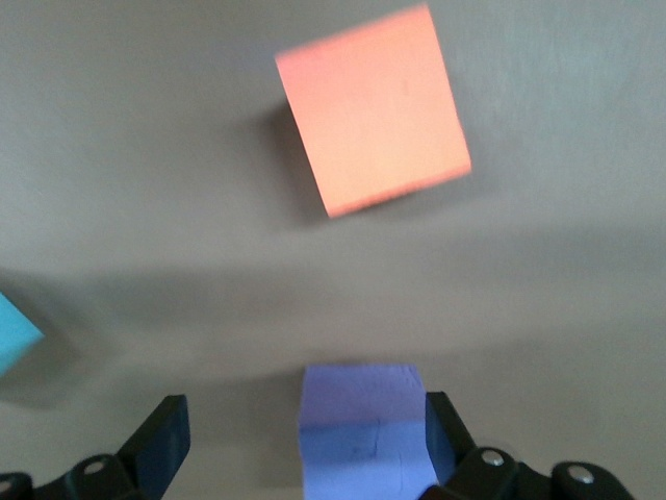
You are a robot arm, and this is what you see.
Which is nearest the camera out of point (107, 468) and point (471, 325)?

point (107, 468)

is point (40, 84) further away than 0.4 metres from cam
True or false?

false

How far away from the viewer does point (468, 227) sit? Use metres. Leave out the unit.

0.220

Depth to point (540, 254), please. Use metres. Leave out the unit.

0.221

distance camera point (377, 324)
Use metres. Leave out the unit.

0.228

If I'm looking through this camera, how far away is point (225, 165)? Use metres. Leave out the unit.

0.216

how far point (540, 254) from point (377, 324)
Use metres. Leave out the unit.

0.098

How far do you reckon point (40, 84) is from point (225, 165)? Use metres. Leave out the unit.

0.107

